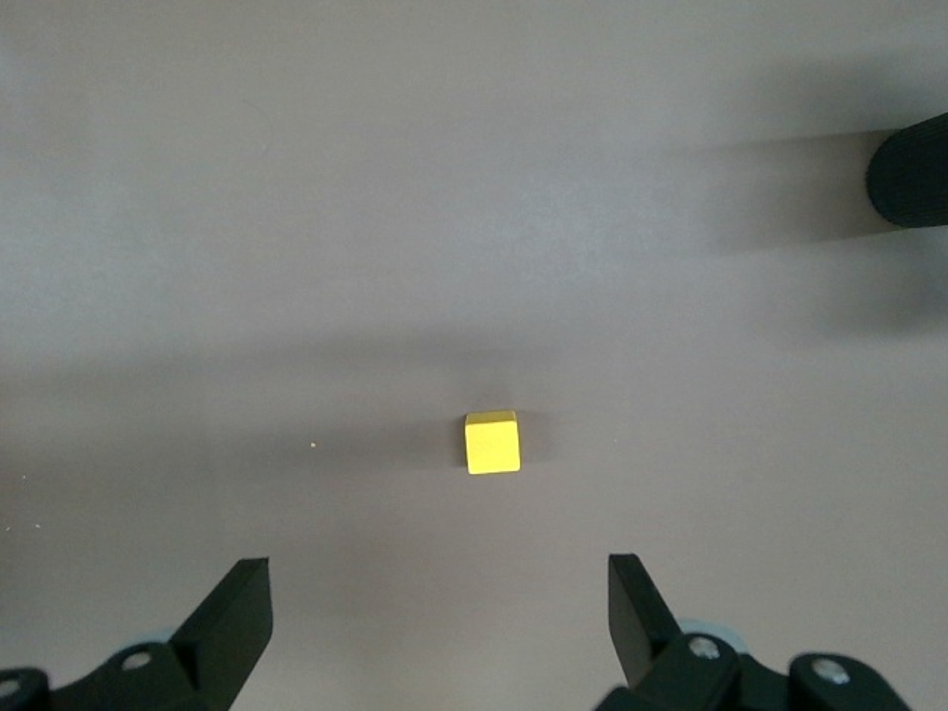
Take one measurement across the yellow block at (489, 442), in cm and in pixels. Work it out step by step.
Real span ~ 4.8 cm
Edge pixels: (467, 444), (517, 440)
Apparent span = sqrt((517 - 467)**2 + (444 - 440)**2) = 50 px
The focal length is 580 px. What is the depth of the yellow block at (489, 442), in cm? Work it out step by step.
Distance = focal length * real span / apparent span = 580 * 4.8 / 50 = 55.7 cm
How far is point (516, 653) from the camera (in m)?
0.62
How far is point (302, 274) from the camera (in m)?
0.57
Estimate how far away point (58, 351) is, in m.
0.58
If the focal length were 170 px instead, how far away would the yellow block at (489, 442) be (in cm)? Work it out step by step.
Distance = focal length * real span / apparent span = 170 * 4.8 / 50 = 16.3 cm
